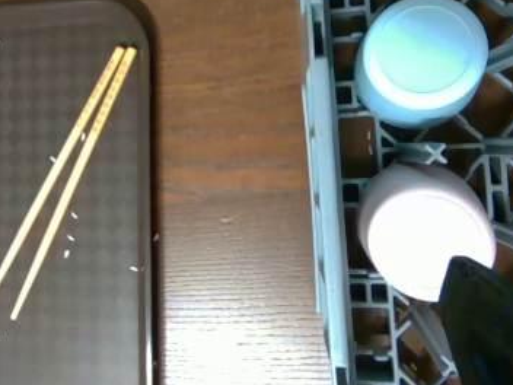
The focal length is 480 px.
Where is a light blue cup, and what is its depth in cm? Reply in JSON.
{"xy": [421, 57], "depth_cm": 22.8}
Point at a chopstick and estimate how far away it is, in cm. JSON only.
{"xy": [130, 51], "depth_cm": 37.2}
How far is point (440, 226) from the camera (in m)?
0.223
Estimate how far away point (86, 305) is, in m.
0.373
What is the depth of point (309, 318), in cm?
33.8
